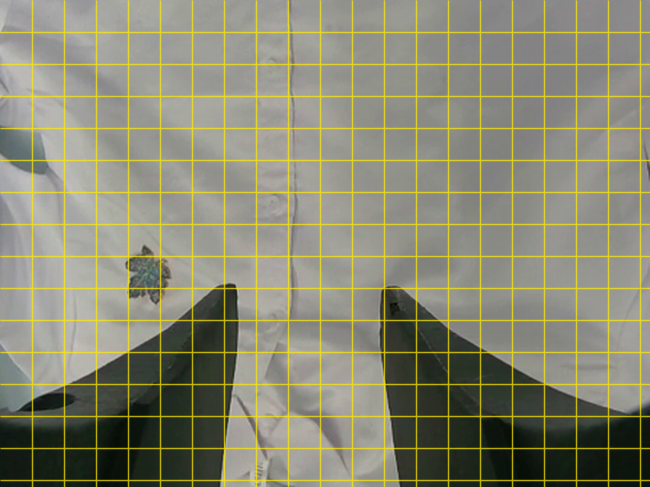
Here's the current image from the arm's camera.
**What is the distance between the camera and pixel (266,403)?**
37 centimeters.

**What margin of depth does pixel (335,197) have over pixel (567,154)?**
8 centimeters.

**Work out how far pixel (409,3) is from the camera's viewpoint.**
29 centimeters.

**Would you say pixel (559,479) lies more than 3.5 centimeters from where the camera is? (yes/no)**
Yes.

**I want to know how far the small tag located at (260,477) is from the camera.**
39 centimeters.

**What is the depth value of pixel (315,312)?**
35 centimeters.

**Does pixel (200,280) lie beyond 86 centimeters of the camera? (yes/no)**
No.

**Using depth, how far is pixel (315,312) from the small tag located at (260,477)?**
13 centimeters.

